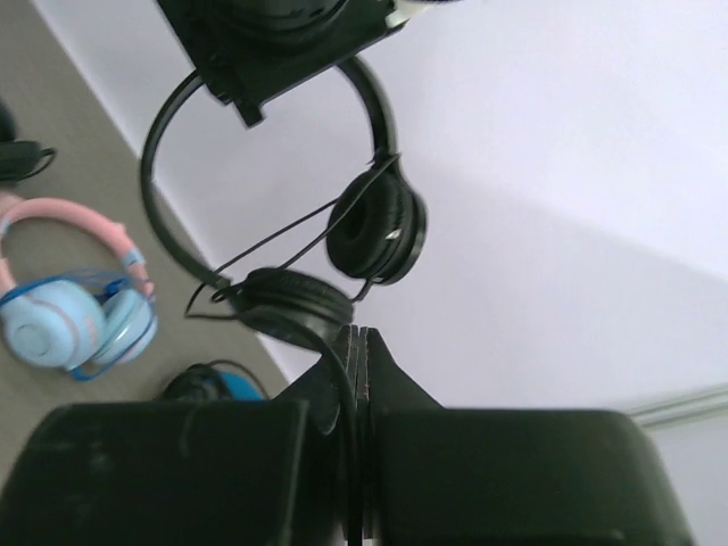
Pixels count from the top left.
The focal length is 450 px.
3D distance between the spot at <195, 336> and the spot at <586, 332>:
0.623 m.
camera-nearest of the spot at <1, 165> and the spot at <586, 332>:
The spot at <1, 165>.
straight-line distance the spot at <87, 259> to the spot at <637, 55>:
0.739 m.
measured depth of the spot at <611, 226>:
0.653 m.
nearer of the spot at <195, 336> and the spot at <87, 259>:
The spot at <87, 259>.
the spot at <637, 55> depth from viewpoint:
0.559 m.
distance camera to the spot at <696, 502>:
0.630 m.
